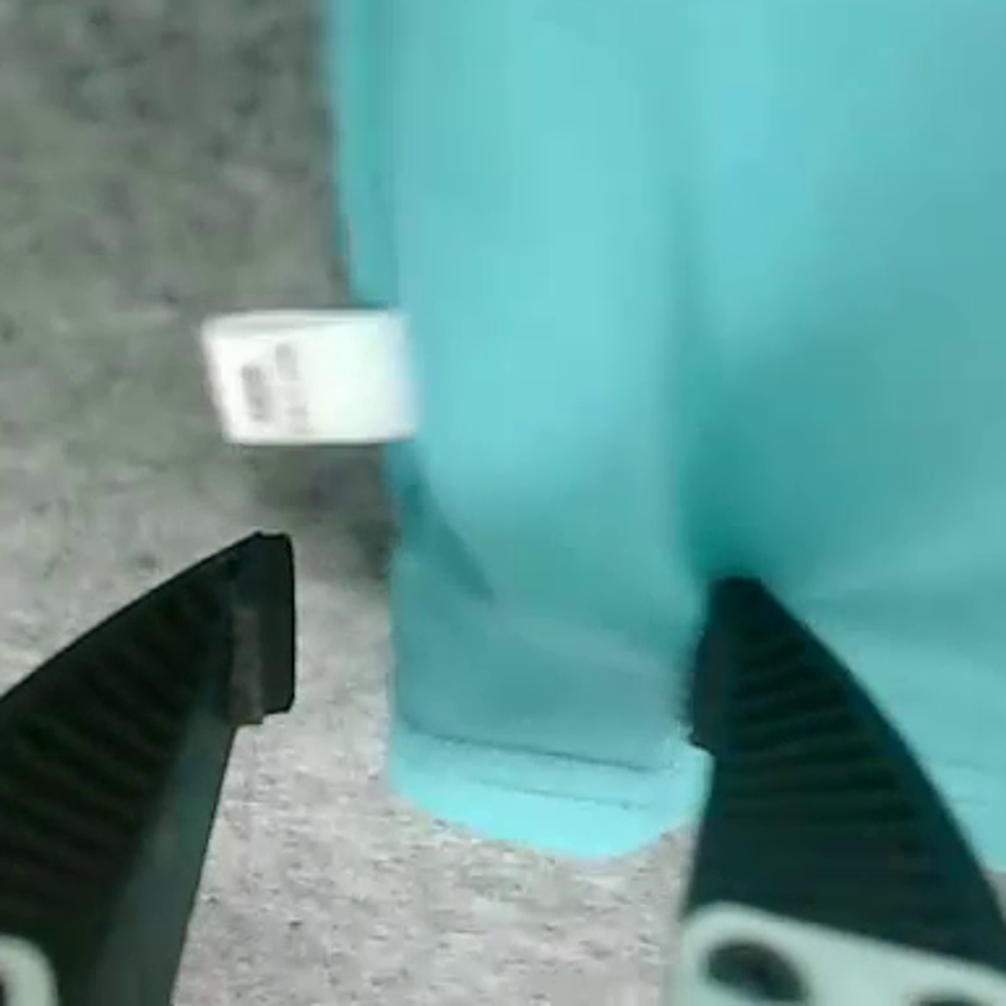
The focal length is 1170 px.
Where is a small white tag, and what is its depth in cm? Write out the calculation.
Location: (308, 379)
Opposite edges: (207, 377), (407, 377)
Span in the image = 407 - 207 = 200 px
Physical span ≈ 1.7 cm
Distance from the camera = focal length * physical span / span in the image = 1170 * 1.7 / 200 = 9.9 cm
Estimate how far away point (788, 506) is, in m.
0.100
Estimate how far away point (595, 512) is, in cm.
10.4
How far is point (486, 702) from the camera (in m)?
0.131
